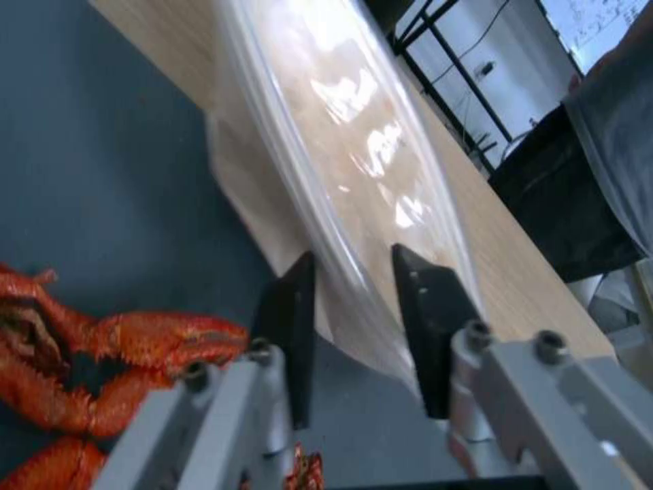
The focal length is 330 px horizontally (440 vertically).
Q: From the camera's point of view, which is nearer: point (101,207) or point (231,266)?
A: point (101,207)
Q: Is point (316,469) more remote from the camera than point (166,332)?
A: yes
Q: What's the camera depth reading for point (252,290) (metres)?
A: 0.188 m
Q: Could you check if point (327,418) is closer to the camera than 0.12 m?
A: no
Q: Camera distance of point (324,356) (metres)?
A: 0.207 m
